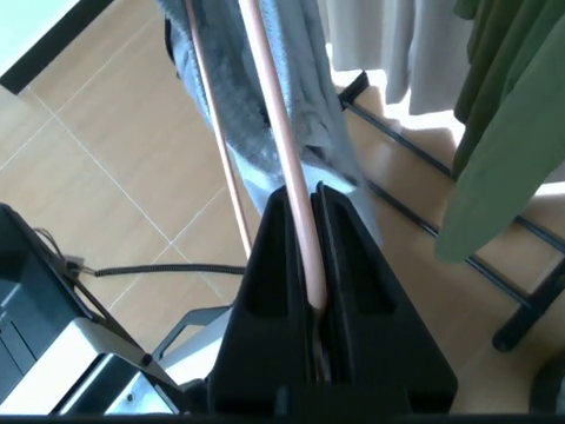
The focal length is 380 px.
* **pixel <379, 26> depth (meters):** 0.92
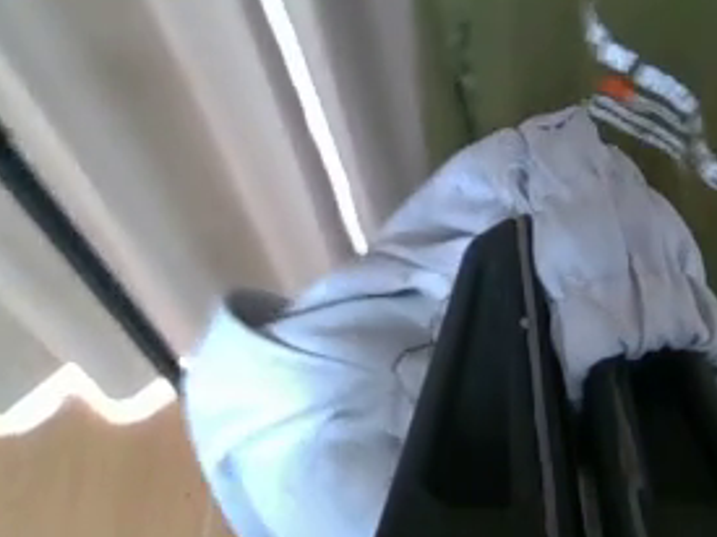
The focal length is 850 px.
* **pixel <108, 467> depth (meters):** 1.35
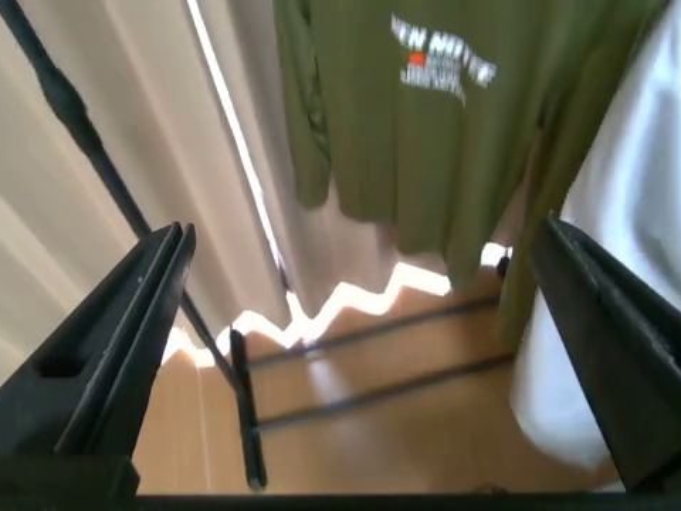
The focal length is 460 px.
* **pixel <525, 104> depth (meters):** 0.52
